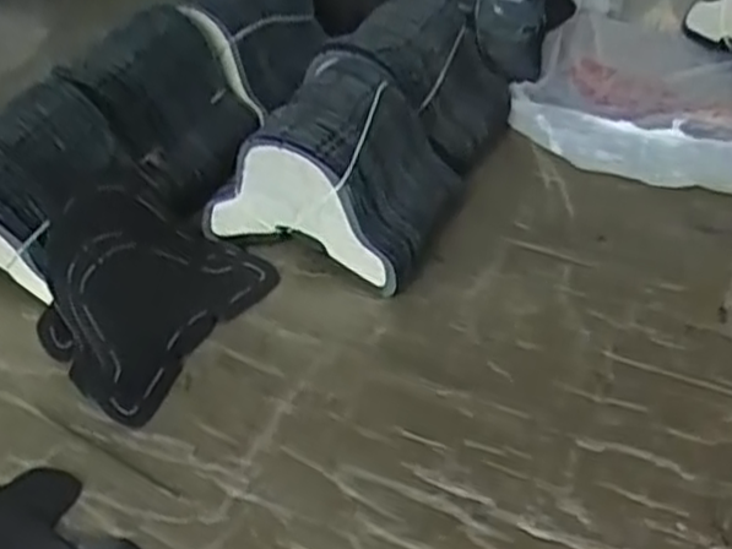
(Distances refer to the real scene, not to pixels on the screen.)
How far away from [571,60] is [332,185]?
11.28 inches

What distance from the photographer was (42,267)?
50.0 centimetres

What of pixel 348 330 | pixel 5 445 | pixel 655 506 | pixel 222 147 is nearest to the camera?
pixel 655 506

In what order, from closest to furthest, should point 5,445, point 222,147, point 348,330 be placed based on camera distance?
1. point 5,445
2. point 348,330
3. point 222,147

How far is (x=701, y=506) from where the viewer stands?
0.408 meters

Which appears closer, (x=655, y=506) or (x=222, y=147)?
(x=655, y=506)

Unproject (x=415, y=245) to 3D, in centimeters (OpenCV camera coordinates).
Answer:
(2.9, -1.7, 52.2)

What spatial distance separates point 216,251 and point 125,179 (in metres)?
0.072

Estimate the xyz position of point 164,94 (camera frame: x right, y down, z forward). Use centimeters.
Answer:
(-12.9, -11.5, 56.9)

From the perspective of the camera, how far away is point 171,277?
0.515m

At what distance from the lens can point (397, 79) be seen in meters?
0.542

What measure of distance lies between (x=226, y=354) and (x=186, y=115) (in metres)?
0.175

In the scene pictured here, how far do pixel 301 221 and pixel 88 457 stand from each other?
0.588 feet

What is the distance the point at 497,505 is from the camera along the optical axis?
414mm

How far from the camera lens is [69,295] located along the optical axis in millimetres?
492

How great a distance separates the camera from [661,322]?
498 millimetres

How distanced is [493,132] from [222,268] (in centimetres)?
22.2

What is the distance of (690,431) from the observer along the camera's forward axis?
439mm

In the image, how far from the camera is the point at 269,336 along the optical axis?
503 mm

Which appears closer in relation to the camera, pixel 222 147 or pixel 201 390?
pixel 201 390

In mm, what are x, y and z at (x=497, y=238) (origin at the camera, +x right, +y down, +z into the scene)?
(83, -23, 559)

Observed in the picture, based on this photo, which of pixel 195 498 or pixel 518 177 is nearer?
pixel 195 498

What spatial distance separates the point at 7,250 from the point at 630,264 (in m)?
0.361
